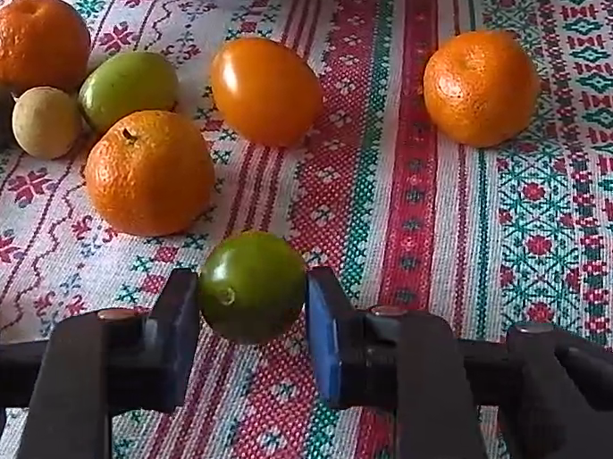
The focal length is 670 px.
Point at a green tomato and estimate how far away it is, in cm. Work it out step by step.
Pixel: (252, 285)
Edge pixels: (251, 230), (251, 344)
Size in the image = 344 - 230 = 114 px
Actual size ≈ 2.4 cm
Distance = focal length × actual size / size in the image = 670 × 2.4 / 114 = 14.1 cm
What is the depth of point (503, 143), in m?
0.207
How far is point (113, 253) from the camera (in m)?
0.190
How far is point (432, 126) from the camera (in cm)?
21.8
